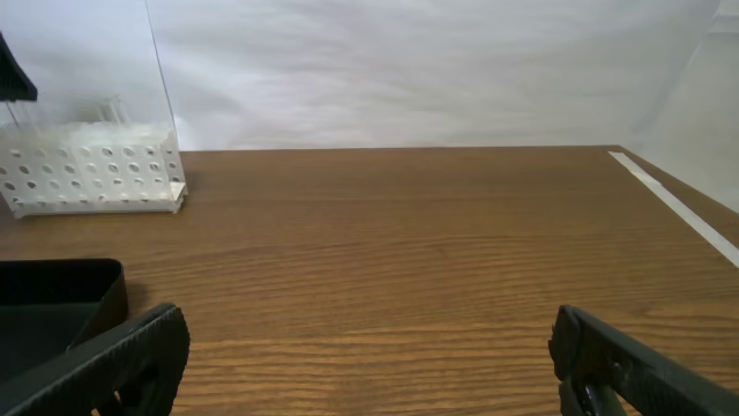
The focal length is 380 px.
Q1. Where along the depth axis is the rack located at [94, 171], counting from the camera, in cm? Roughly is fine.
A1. 42 cm.

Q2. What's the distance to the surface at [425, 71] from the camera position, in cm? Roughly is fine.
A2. 58 cm.

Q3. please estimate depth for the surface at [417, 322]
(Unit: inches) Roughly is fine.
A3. 13 in.

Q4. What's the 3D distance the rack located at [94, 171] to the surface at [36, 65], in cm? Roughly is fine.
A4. 24 cm.

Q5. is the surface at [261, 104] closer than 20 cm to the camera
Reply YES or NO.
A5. NO.

